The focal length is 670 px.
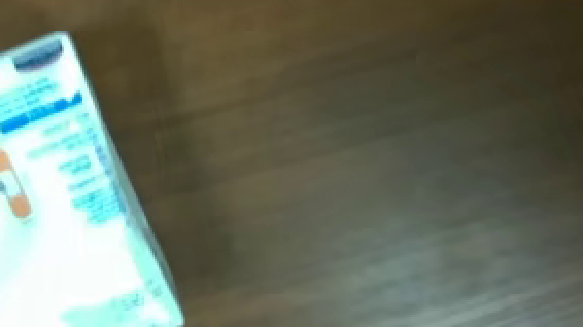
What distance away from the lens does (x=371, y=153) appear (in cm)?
27.2

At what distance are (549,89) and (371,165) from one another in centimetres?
7.6

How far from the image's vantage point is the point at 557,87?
289 mm

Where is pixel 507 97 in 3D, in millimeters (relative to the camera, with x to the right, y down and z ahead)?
(82, -26, 283)

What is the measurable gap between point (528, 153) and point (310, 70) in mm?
97

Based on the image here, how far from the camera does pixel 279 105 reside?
0.843 feet

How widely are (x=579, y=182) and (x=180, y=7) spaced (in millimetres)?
178

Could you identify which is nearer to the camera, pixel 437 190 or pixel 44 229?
pixel 44 229

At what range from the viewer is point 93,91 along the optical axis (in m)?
0.235

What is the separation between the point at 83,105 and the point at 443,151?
147 mm

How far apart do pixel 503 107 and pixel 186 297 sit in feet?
0.475

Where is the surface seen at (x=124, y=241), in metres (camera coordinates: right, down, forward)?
(-0.054, 0.025, 0.210)

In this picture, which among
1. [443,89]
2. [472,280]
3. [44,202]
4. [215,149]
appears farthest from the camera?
[472,280]

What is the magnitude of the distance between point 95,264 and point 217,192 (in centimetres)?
6.3

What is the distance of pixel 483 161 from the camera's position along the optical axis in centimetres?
28.6

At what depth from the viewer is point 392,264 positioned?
0.284m

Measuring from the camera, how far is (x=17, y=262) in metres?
0.201

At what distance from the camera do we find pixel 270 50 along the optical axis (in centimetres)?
25.2

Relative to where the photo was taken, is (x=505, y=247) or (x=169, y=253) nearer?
(x=169, y=253)

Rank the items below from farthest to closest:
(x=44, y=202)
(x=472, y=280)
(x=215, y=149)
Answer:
(x=472, y=280) → (x=215, y=149) → (x=44, y=202)

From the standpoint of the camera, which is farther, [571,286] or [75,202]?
[571,286]

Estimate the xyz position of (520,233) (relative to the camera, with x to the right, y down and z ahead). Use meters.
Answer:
(0.090, 0.028, 0.298)

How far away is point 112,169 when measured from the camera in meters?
0.205
